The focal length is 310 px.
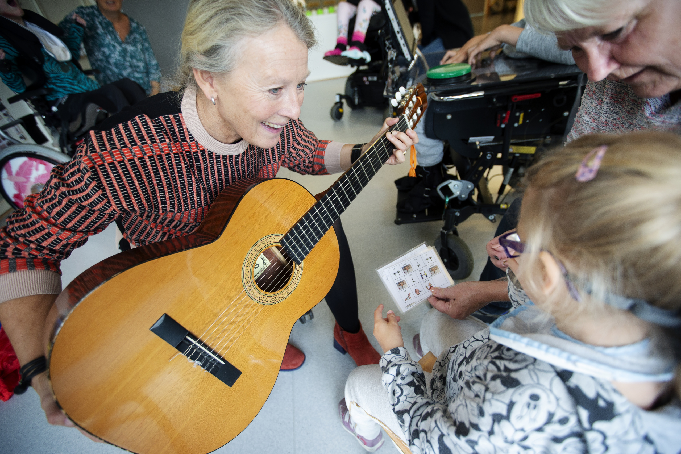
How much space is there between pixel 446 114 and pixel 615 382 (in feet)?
3.86

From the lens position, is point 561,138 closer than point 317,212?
No

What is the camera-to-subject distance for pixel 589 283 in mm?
444

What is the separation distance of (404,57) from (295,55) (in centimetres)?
141

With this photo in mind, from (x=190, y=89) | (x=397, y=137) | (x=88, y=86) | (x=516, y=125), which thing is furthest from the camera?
(x=88, y=86)

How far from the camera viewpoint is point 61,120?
212 centimetres

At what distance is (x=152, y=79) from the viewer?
8.73ft

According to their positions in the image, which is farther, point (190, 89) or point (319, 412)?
point (319, 412)

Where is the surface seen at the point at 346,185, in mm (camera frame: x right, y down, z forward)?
(19, -136, 1021)

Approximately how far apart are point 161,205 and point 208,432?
63 cm

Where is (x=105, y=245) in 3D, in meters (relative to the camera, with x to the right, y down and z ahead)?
(-1.61, 0.13, 2.13)

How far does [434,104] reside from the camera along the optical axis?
1.39 m

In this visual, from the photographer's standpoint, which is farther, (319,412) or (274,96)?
(319,412)

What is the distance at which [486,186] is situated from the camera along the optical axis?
1943 mm

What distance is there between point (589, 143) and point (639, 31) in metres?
0.34

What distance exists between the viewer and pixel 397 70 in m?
1.95

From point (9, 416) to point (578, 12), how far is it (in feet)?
7.54

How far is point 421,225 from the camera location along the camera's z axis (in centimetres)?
209

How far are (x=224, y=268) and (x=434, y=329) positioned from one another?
696 mm

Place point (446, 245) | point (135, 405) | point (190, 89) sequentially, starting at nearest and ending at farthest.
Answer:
point (135, 405), point (190, 89), point (446, 245)

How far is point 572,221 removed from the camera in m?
0.44

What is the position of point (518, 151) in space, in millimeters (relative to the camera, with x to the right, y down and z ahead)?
(855, -363, 1492)

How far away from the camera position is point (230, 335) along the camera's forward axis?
83 cm
